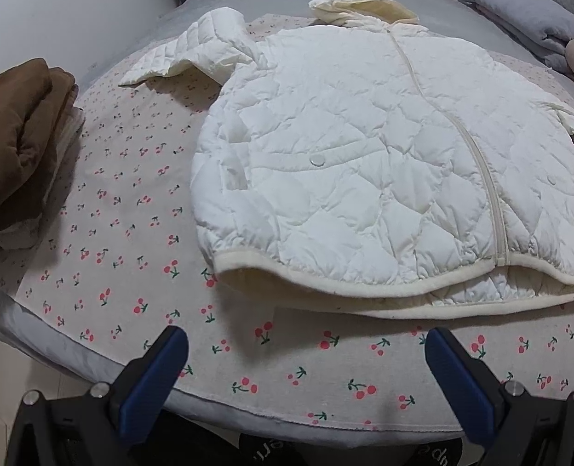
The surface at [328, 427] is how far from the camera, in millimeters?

Looks like 150 mm.

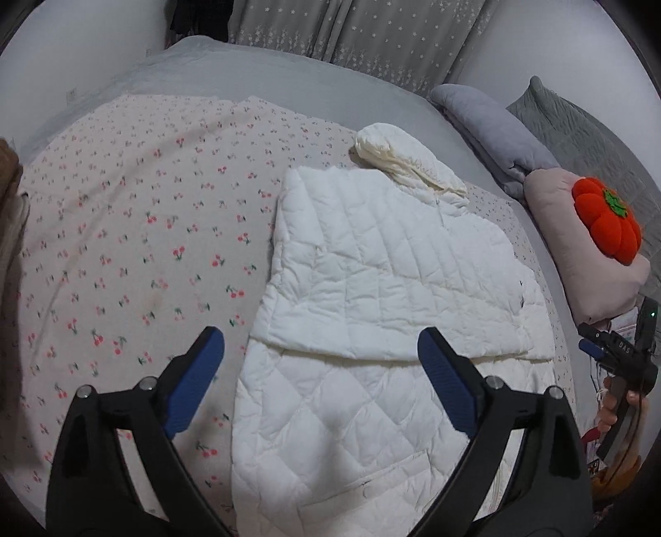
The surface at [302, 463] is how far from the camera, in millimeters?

Looks like 170 mm.

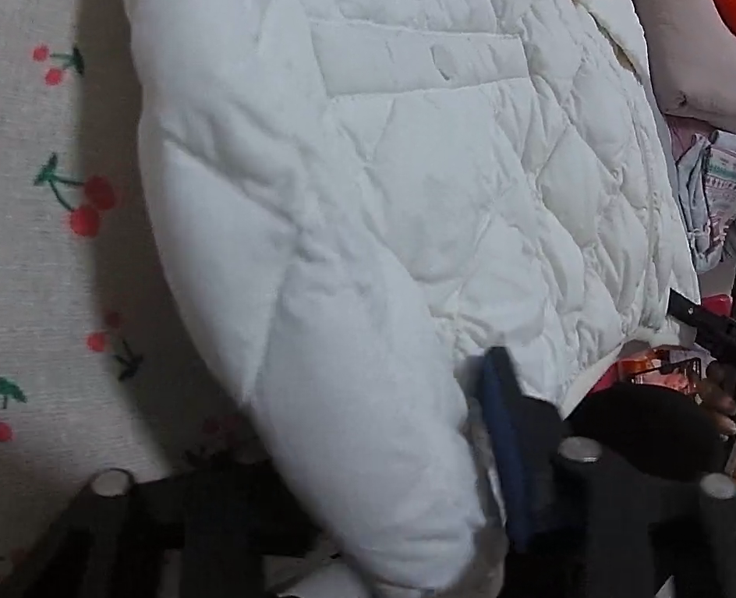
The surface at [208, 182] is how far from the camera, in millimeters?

Looks like 69 mm.

